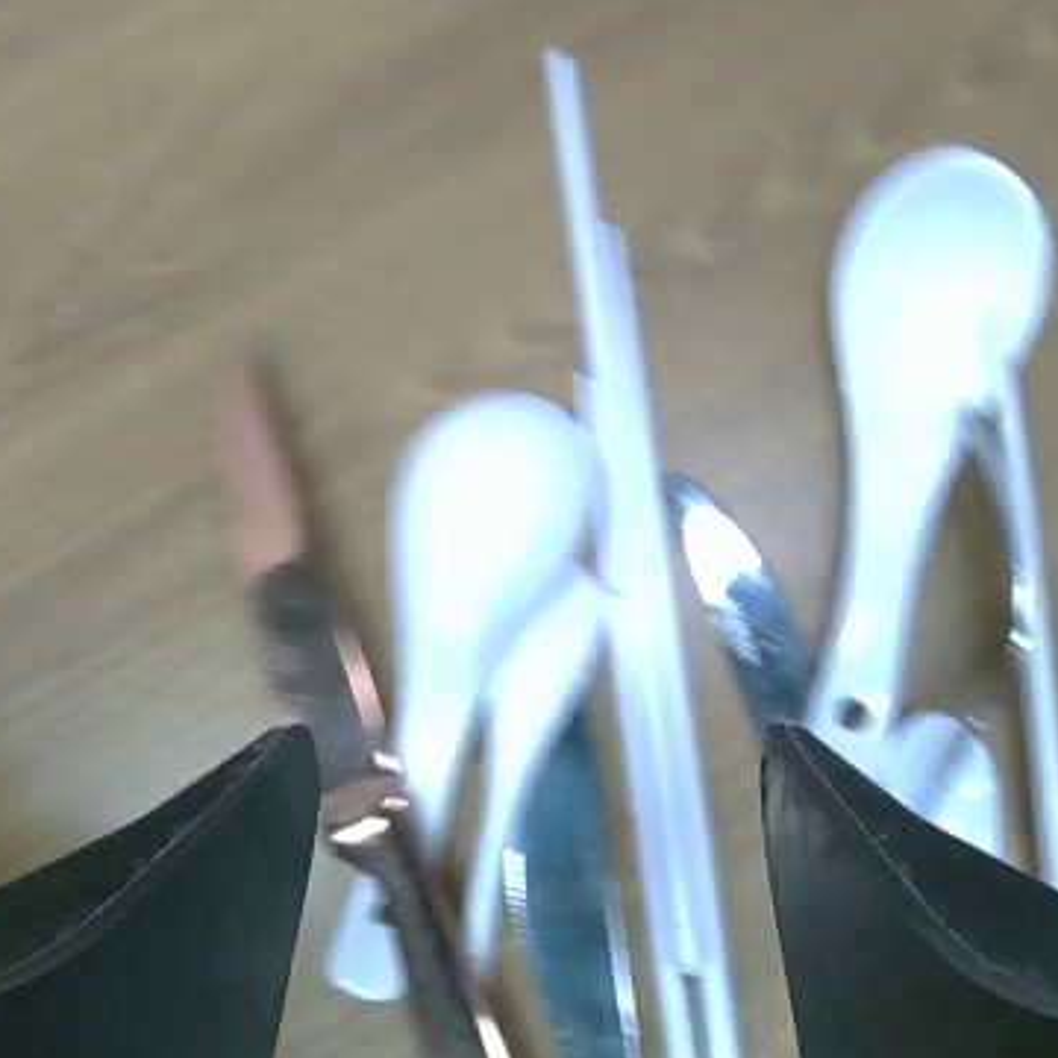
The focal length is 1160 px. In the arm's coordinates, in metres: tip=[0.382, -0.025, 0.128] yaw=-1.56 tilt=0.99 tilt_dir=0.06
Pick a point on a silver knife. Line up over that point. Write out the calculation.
Silver knife: at (562, 865)
Where the gripper would land: (589, 752)
Offset right in the picture ≈ -0.006 m
Offset up in the picture ≈ -0.025 m
Picture right, in the arm's axes = (cos(yaw), sin(yaw)) = (cos(-1.56), sin(-1.56)) = (0.011, -1.000)
Picture up, in the arm's axes = (-sin(yaw), cos(yaw)) = (1.000, 0.011)
Move = offset right × picture right + offset up × picture up = -0.006 × (0.011, -1.000) + (-0.025) × (1.000, 0.011) = (-0.025, 0.006) m
Goal = tip + move = (0.382, -0.025) + (-0.025, 0.006) = (0.357, -0.019) m
Distance to move = √((-0.025)² + 0.006²) = 0.026 m
Lined up to begin with (within 0.02 m)? 0.026 ≥ 0.02, so no
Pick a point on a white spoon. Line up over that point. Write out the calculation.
White spoon: at (498, 480)
Where the gripper would land: (589, 752)
Offset right in the picture ≈ -0.017 m
Offset up in the picture ≈ 0.057 m
Picture right, in the arm's axes = (cos(yaw), sin(yaw)) = (cos(-1.56), sin(-1.56)) = (0.011, -1.000)
Picture up, in the arm's axes = (-sin(yaw), cos(yaw)) = (1.000, 0.011)
Move = offset right × picture right + offset up × picture up = -0.017 × (0.011, -1.000) + 0.057 × (1.000, 0.011) = (0.057, 0.018) m
Goal = tip + move = (0.382, -0.025) + (0.057, 0.018) = (0.439, -0.007) m
Distance to move = √(0.057² + 0.018²) = 0.060 m
Lined up to begin with (within 0.02 m)? 0.060 ≥ 0.02, so no
